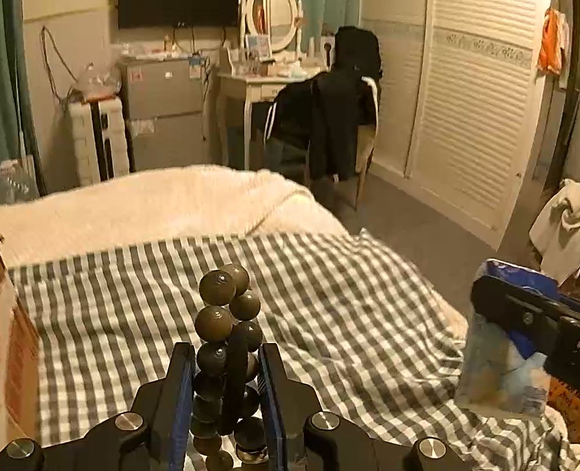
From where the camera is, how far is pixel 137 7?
1.57 meters

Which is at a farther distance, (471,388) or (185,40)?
(185,40)

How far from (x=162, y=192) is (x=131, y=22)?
165.0cm

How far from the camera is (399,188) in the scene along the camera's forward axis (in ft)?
8.05

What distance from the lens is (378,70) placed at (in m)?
2.28

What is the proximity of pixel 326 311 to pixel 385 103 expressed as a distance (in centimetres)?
236.4

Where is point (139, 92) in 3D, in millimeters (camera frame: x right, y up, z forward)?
(-702, 717, 1541)

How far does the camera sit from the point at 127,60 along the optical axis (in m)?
1.55

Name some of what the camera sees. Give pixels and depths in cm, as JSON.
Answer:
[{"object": "checked bed cover", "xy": [330, 306], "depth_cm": 40.3}, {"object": "small fridge", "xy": [162, 121], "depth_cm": 168.6}, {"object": "dark jacket", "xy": [330, 121], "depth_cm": 147.6}, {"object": "dressing table", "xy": [267, 79], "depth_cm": 181.6}, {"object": "tissue pack", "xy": [501, 360], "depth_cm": 13.5}]

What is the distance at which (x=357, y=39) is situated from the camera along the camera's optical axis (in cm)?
221.2

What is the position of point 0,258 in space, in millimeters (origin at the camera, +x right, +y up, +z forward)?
(-233, -15, 222)

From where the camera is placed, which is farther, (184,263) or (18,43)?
(18,43)

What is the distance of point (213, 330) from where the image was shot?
0.10m

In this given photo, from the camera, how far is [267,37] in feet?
6.61

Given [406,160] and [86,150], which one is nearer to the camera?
[86,150]

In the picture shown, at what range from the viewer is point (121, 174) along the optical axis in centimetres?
167.1

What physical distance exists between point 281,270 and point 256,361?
1.002 feet

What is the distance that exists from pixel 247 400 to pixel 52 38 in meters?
2.15
